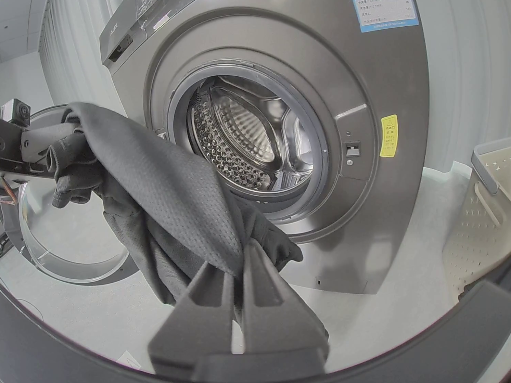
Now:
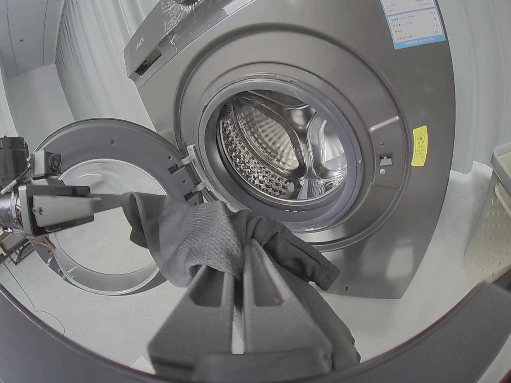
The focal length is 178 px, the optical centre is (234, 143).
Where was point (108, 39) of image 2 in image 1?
[91, 27]
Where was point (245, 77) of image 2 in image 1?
[211, 62]
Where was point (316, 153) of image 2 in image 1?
[292, 146]
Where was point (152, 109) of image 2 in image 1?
[124, 96]
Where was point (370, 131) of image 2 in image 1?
[336, 119]
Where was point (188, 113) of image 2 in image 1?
[158, 100]
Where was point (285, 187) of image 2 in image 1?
[260, 179]
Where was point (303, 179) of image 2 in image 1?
[278, 172]
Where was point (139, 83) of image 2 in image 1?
[113, 70]
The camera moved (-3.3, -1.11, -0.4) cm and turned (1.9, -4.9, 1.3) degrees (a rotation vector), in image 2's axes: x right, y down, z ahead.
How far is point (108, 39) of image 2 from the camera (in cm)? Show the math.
In image 1: (91, 27)
Lens distortion: too large to triangulate
Estimated depth ~ 121.5 cm
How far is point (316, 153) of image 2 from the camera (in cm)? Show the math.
In image 1: (292, 146)
Lens distortion: small
With the camera's turn undone = (292, 146) rotated by (-1.9, 4.9, -1.3) degrees = (310, 151)
Parallax in x = 310 - 316 = -6 px, too small to triangulate
Estimated depth ~ 55.6 cm
